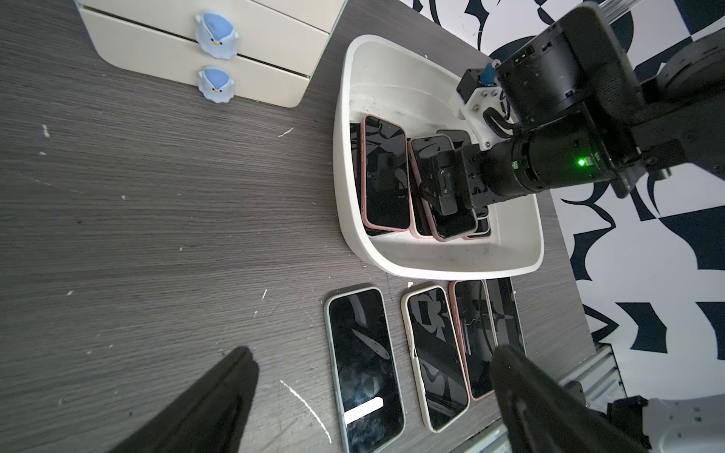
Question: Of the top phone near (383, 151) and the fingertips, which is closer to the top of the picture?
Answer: the top phone near (383, 151)

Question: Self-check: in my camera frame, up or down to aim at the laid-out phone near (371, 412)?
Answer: down

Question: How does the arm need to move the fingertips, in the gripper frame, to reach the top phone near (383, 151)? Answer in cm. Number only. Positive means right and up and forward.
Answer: [2.1, 0.8, 28.6]

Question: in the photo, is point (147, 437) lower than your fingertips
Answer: yes

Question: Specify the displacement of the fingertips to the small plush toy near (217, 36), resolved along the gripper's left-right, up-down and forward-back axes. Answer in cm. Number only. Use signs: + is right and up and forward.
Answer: [-11.7, 11.7, 17.2]

